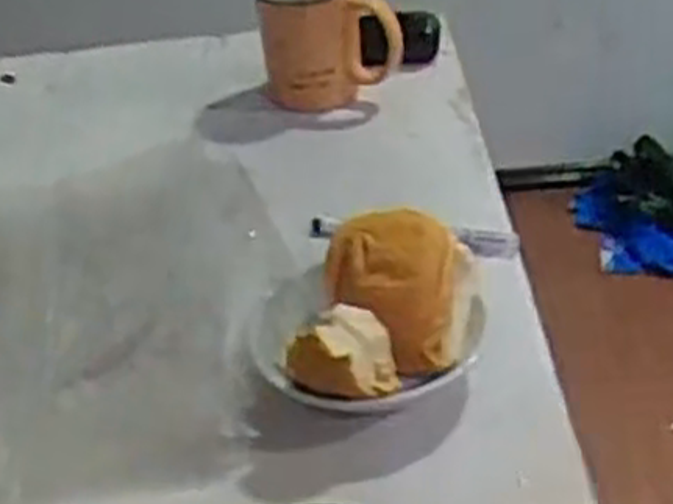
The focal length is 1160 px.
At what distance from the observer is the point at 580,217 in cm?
202.3

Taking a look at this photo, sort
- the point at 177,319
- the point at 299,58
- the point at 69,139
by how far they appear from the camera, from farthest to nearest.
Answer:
the point at 69,139 > the point at 299,58 > the point at 177,319

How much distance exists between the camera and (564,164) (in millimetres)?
2030

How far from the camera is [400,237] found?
0.63m

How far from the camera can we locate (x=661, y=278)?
6.435 feet

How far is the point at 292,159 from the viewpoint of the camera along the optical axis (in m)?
0.86

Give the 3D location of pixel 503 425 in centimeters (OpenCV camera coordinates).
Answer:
(8.9, 9.2, 62.3)

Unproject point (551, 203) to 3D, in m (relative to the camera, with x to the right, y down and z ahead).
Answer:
(0.372, -0.084, 2.037)

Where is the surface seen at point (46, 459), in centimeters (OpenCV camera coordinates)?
(-15.7, 11.3, 61.8)

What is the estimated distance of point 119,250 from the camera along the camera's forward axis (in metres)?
0.75

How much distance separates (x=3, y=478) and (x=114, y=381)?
0.08 meters

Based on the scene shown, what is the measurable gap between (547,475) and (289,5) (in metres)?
0.42

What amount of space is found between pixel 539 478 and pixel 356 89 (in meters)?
0.38

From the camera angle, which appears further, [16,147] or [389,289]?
[16,147]

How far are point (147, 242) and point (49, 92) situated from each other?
278 mm

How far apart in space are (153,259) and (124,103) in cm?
26.4

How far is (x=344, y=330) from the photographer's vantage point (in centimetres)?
60.6

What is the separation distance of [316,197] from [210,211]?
0.340 feet

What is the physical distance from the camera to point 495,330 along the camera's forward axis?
0.65 metres

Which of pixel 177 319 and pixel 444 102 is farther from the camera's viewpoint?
pixel 444 102

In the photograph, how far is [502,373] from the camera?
639mm

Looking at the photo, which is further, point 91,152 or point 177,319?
point 91,152

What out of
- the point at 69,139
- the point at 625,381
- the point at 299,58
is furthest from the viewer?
the point at 625,381
